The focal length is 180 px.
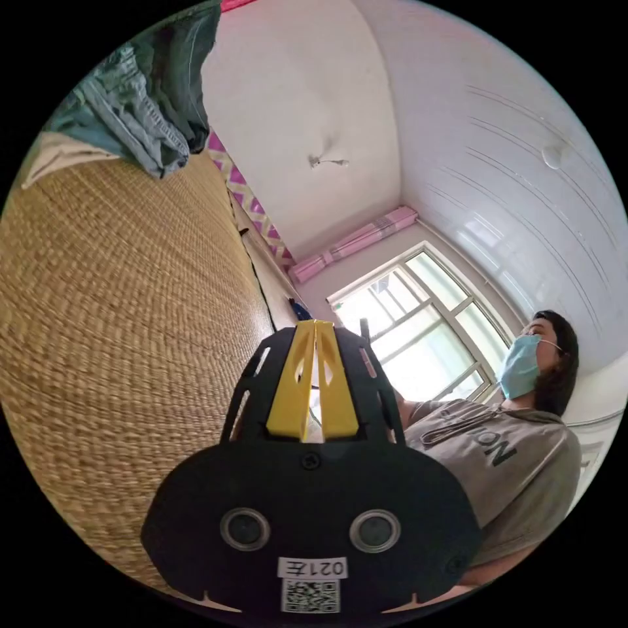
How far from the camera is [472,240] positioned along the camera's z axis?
2.044 m

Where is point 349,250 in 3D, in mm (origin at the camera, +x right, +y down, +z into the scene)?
(550, -1115, 2862)

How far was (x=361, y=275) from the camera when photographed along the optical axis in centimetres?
276.0

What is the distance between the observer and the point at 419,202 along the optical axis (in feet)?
8.334

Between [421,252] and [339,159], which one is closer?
[339,159]

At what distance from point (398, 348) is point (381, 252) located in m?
1.561

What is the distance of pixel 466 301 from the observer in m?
2.275

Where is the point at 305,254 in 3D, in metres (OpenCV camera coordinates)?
(-0.184, -1.103, 3.043)

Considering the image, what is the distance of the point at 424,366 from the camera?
7.188 feet

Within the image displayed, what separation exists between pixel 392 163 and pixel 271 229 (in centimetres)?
224.4

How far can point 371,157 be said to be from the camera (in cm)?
201.1

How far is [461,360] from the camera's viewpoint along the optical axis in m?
2.037

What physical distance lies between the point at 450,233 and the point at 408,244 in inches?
30.34

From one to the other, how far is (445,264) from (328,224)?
6.807 feet

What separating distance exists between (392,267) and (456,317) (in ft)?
4.265

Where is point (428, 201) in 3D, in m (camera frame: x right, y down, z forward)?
(1.864, -1.948, 2.337)

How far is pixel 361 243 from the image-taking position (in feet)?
9.287

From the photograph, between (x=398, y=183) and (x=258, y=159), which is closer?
(x=258, y=159)

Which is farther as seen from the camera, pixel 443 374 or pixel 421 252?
pixel 421 252

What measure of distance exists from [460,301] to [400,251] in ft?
4.164

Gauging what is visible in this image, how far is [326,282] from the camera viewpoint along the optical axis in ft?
9.331
